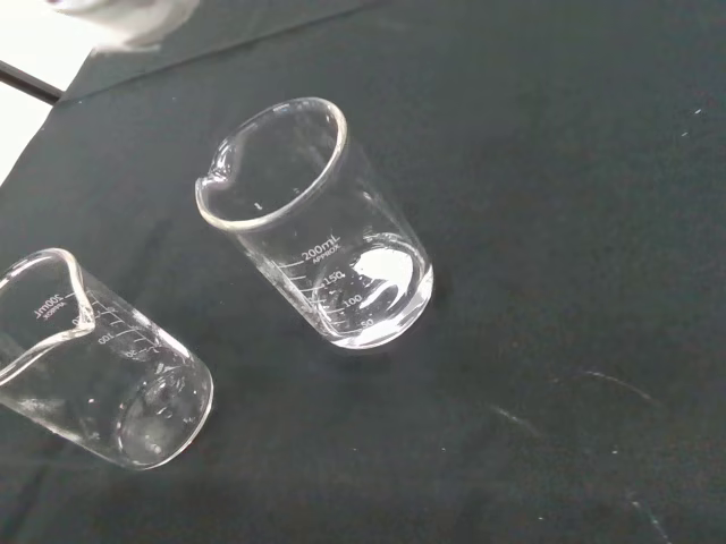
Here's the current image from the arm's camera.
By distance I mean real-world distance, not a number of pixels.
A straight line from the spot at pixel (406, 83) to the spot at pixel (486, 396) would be 9 in long.
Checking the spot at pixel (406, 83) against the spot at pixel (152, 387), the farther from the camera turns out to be the spot at pixel (406, 83).
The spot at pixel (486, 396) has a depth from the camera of 11 in.
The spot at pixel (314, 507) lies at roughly 11 in from the camera.
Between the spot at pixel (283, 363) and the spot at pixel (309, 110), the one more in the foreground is the spot at pixel (309, 110).
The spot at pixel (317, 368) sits 13 in from the camera.
